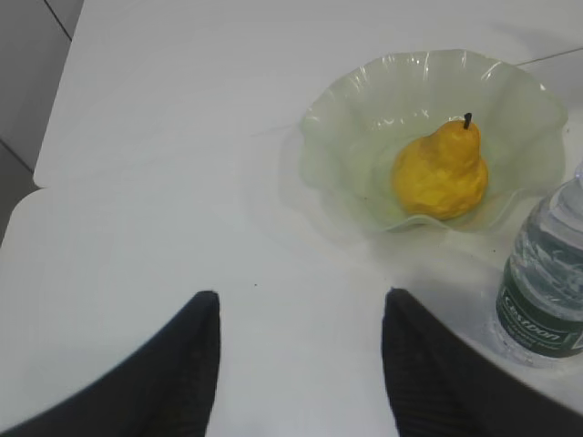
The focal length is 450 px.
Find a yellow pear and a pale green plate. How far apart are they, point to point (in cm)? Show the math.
Yellow pear: pixel (440, 172), depth ≈ 33.7 cm
Pale green plate: pixel (395, 99), depth ≈ 45.3 cm
Offset across the image ≈ 8.2 cm
Depth offset = 45.3 − 33.7 = 11.6 cm
Distance = √(offset across the image² + depth offset²) = √(8.2² + 11.6²) = 14.2 cm
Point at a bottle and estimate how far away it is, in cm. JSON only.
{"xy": [539, 300], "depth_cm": 23.7}
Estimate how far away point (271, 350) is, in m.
0.341
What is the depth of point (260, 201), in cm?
43.5
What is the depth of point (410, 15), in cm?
58.3
